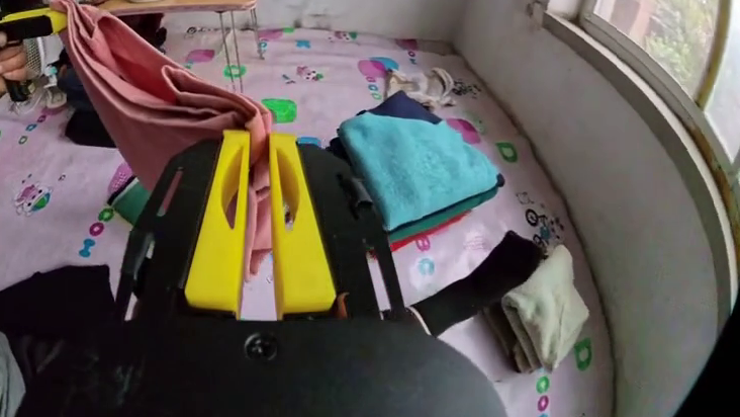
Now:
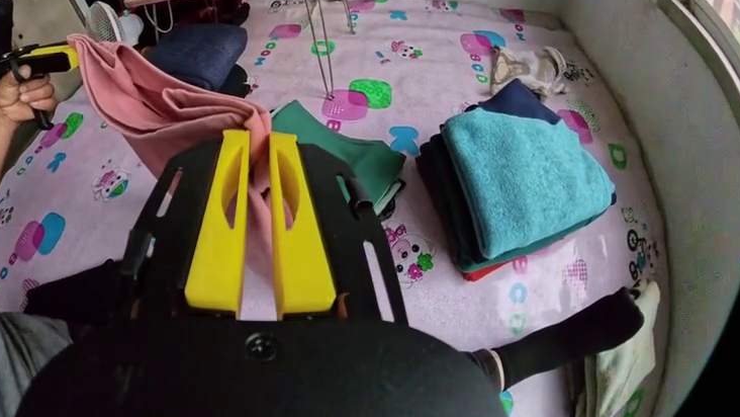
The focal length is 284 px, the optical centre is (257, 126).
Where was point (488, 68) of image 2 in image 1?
[382, 87]
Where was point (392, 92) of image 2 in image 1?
[297, 109]
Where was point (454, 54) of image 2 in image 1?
[352, 76]
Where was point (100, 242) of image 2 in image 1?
[26, 257]
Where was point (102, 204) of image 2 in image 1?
[25, 219]
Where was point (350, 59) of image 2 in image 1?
[259, 81]
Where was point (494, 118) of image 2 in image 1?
[381, 120]
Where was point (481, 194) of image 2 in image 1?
[374, 179]
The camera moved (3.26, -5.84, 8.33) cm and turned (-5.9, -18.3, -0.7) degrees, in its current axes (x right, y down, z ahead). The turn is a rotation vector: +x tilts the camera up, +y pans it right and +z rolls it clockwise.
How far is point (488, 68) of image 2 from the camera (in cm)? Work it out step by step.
In image 1: (382, 87)
Lens distortion: too large to triangulate
Depth by eye: about 92.5 cm
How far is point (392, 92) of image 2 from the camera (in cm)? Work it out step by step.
In image 1: (297, 109)
Lens distortion: too large to triangulate
Depth by eye: about 95.4 cm
